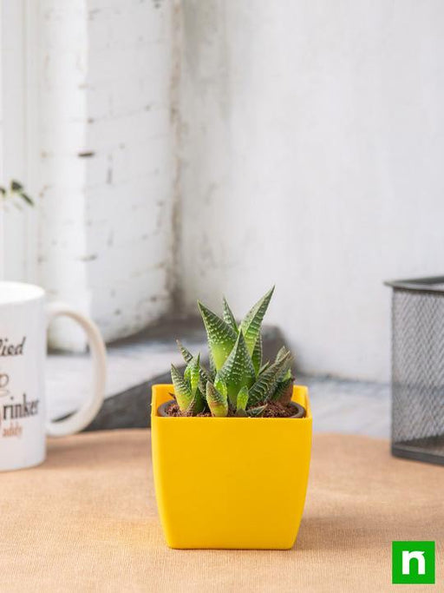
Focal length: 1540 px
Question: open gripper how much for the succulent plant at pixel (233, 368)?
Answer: Close to 0.075 m.

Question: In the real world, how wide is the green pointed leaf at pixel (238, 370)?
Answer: That'd be about 0.020 m.

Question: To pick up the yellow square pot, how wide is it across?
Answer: 0.089 m or so.

